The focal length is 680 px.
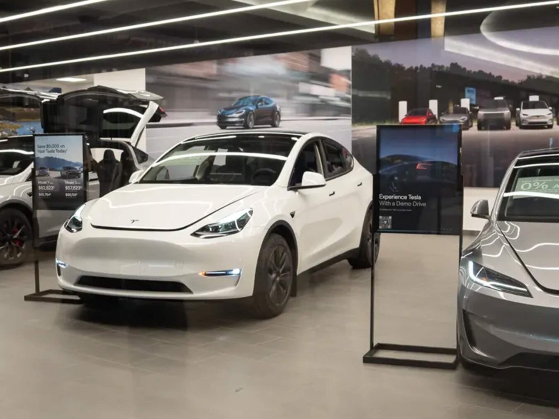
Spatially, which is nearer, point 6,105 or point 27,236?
point 27,236

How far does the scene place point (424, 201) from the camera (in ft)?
13.8

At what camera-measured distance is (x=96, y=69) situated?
49.1 feet

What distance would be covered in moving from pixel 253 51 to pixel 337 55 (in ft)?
6.12

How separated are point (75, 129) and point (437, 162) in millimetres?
5498

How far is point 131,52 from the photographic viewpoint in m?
14.2

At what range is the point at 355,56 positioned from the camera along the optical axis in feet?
39.7

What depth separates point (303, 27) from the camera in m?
12.2

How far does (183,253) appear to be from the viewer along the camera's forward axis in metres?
4.54

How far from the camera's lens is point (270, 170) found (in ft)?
17.9

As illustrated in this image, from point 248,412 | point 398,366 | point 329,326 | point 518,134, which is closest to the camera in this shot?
point 248,412

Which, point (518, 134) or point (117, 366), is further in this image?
point (518, 134)

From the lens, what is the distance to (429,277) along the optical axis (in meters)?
6.89

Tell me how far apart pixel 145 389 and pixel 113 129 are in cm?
526

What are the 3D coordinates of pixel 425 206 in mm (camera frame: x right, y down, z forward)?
(916, -18, 4202)

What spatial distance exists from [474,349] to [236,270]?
1850mm

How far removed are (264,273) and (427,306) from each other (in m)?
1.52

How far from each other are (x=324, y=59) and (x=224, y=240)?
8.59 meters

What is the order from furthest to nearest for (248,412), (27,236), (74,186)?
(27,236), (74,186), (248,412)

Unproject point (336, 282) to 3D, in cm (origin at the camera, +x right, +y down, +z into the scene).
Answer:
(56, 71, 663)

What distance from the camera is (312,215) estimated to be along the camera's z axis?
5585 millimetres

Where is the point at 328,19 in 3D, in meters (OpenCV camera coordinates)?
(0.87, -3.35, 11.89)
